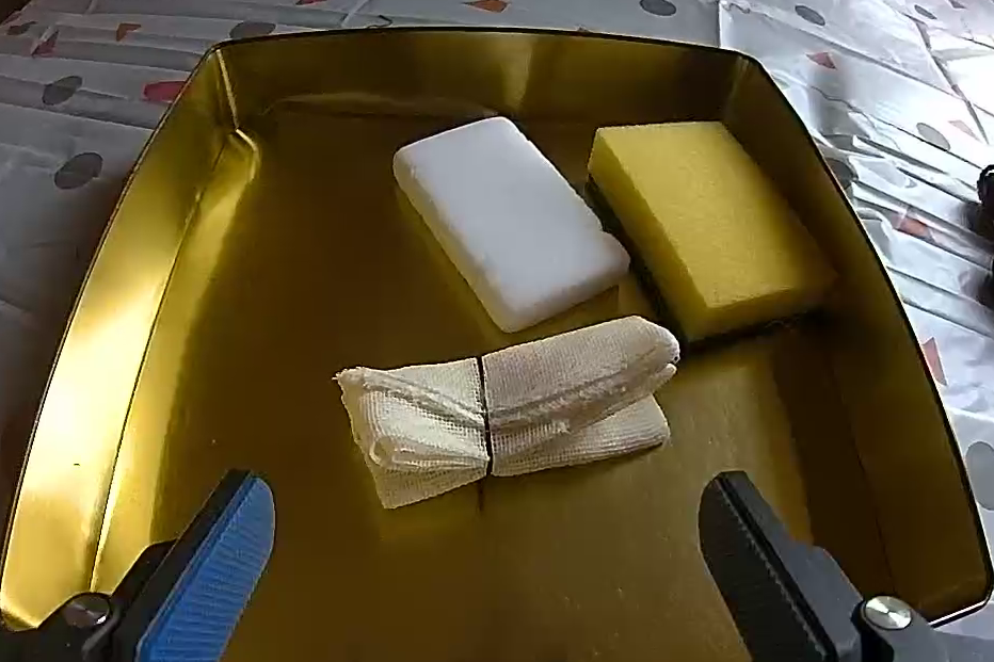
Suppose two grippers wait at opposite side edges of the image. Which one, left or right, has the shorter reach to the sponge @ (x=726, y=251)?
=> right
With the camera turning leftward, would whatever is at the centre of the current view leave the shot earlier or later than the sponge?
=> later
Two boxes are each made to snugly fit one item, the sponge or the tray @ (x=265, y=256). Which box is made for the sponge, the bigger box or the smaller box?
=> the smaller box
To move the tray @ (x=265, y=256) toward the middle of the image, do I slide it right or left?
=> right
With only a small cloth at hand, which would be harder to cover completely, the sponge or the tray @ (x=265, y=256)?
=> the tray
